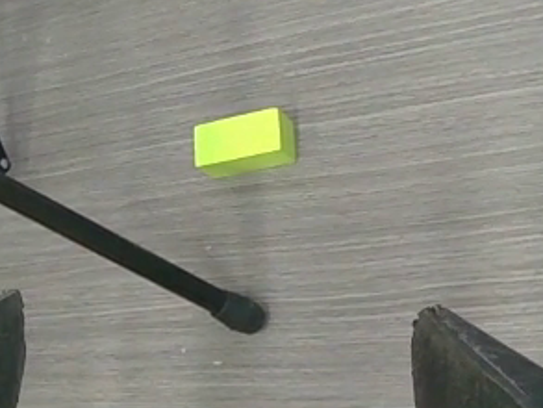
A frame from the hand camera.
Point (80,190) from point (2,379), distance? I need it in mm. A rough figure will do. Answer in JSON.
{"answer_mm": 366}
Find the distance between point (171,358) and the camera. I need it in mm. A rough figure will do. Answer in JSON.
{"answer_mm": 437}
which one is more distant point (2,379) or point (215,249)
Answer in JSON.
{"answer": "point (215,249)"}
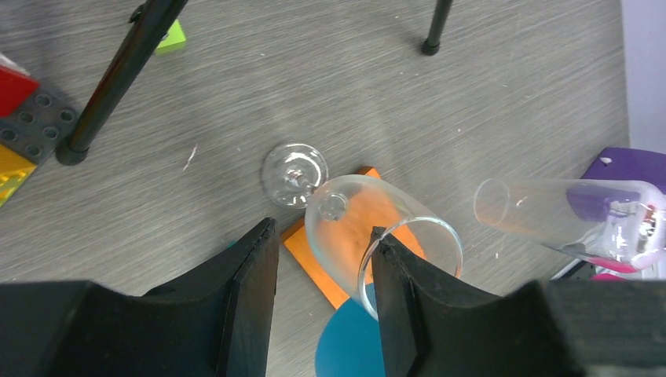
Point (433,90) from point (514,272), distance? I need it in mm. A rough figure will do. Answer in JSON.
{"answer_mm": 305}
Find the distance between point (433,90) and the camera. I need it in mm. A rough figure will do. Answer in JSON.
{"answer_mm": 395}
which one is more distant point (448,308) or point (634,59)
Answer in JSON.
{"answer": "point (634,59)"}
